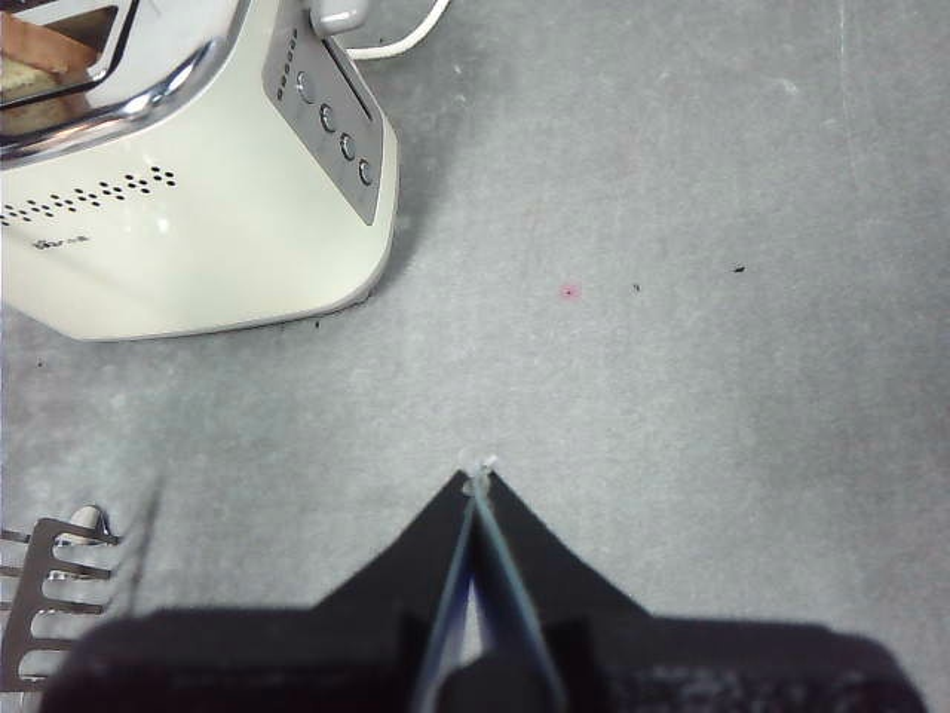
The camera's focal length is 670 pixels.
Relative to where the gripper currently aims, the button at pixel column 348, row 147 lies seven centimetres to the left and five centimetres up.
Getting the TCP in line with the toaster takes twelve centimetres to the left and four centimetres up.
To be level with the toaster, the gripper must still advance eighteen centimetres.
